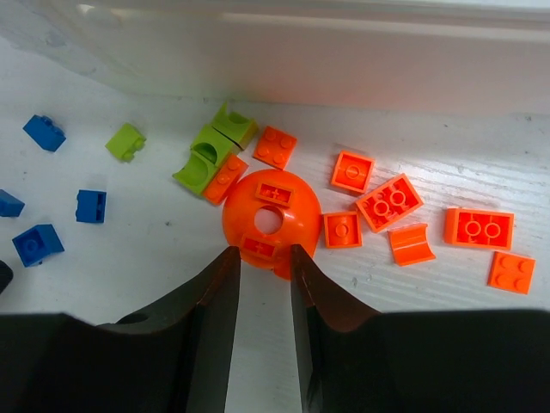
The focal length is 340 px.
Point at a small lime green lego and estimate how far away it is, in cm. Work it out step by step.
Position in the image: (129, 141)
Edges: (114, 156), (138, 131)
Span in pixels = sqrt((138 - 114)^2 + (156 - 131)^2) = 35 px
Actual span: about 1.7 cm
Distance from the camera = focal length * actual span / span in pixels = 340 * 1.7 / 35 = 16.5 cm
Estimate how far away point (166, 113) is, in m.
0.167
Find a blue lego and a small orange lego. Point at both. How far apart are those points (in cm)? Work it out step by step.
Blue lego: pixel (40, 128), depth: about 16.5 cm
Small orange lego: pixel (512, 270), depth: about 14.8 cm
Difference in the image plane: about 23.0 cm
Depth difference = 16.5 - 14.8 = 1.7 cm
Distance = sqrt(difference in the image plane^2 + depth difference^2) = sqrt(23.0^2 + 1.7^2) = 23.1 cm
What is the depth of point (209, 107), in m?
0.165
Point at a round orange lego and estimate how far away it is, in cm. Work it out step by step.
Position in the image: (278, 191)
Edges: (226, 200), (318, 238)
Span in pixels = sqrt((318 - 226)^2 + (238 - 200)^2) = 100 px
Actual span: about 4.5 cm
Distance from the camera = focal length * actual span / span in pixels = 340 * 4.5 / 100 = 15.3 cm
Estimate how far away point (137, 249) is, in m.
0.167
